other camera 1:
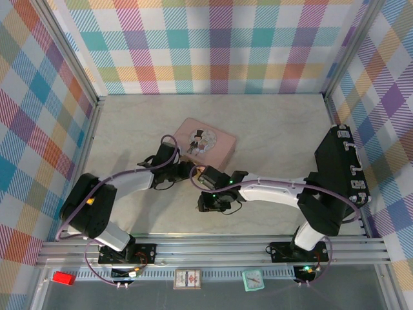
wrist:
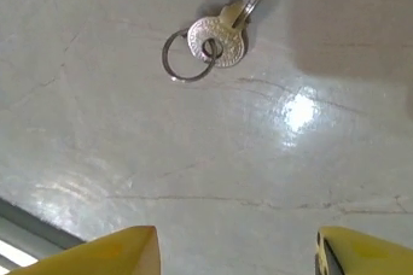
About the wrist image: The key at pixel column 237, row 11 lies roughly 58mm from the fingertips.
